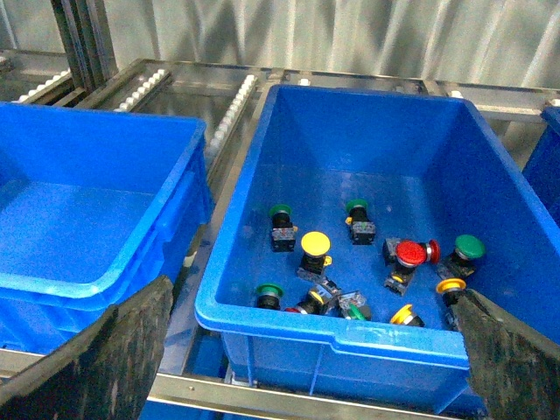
### Judging by the image, how wide do you think the green-capped button at (469, 245) is (mm)? A rough figure will do. Answer in JSON.
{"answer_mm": 39}

### How far is the large blue bin at (106, 196) from me, looking through this camera (mm)? A rough figure will do. Answer in JSON.
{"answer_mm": 649}

### Quick check: width of the red button at (411, 253) (mm)? A rough figure will do. Answer in JSON.
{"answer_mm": 42}

